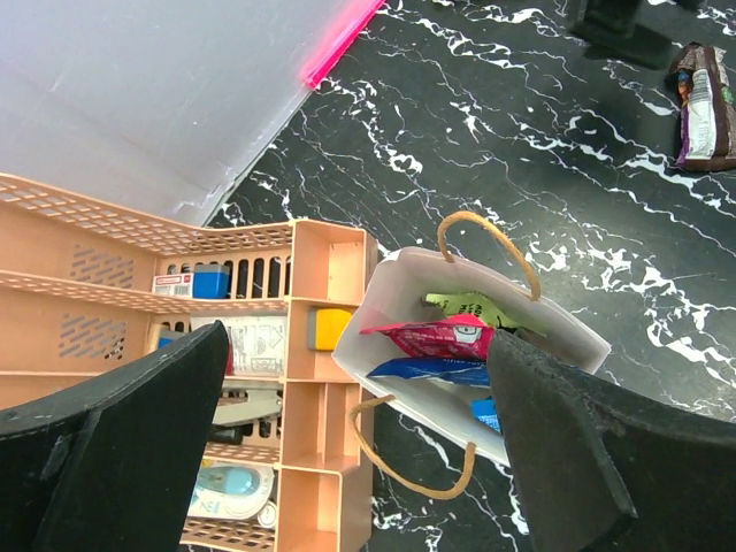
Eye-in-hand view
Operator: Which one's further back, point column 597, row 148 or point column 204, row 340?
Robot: Point column 597, row 148.
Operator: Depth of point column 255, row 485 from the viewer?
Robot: Approximately 48 cm.
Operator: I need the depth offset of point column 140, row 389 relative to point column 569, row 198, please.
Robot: Approximately -37 cm.
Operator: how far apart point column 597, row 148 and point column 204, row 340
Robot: Approximately 47 cm.
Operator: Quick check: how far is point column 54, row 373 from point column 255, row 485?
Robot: Approximately 24 cm.
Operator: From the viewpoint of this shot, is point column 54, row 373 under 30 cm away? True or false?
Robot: False.
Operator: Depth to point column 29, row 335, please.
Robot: Approximately 46 cm.
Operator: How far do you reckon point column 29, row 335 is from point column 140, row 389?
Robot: Approximately 47 cm.
